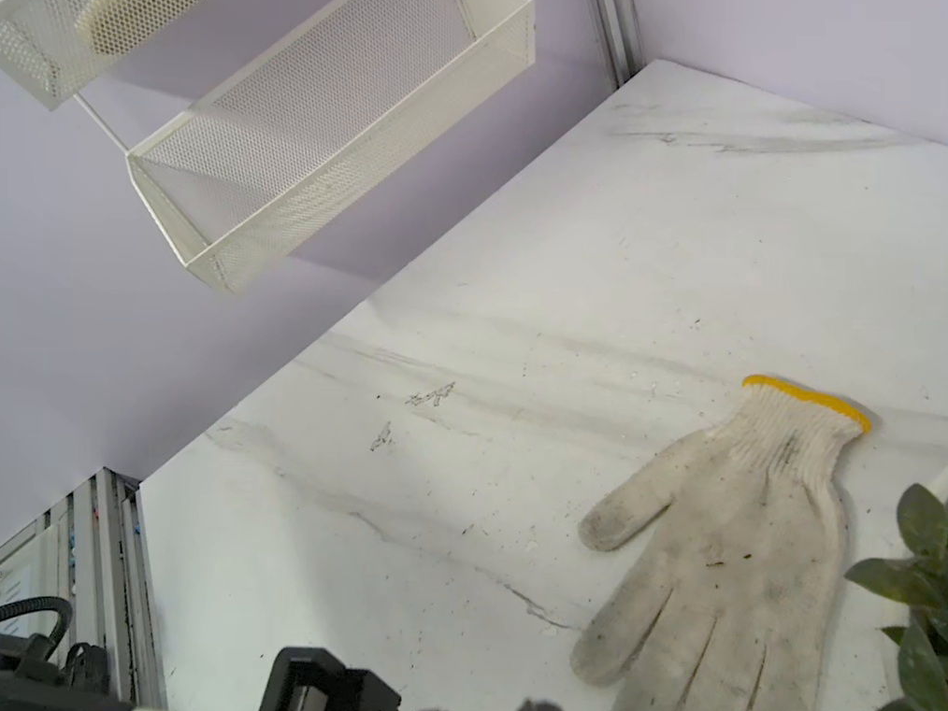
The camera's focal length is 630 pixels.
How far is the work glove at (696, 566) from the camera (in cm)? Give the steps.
Physical size ≈ 14.1 cm
Edges: (585, 544), (838, 596)
Size in the image = √((838 − 585)² + (596 − 544)²) = 258 px
Depth = focal length × physical size ÷ size in the image = 630 × 14.1 ÷ 258 = 34.4 cm
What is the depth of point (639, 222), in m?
0.557
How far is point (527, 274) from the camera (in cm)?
58.1
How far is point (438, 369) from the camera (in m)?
0.561
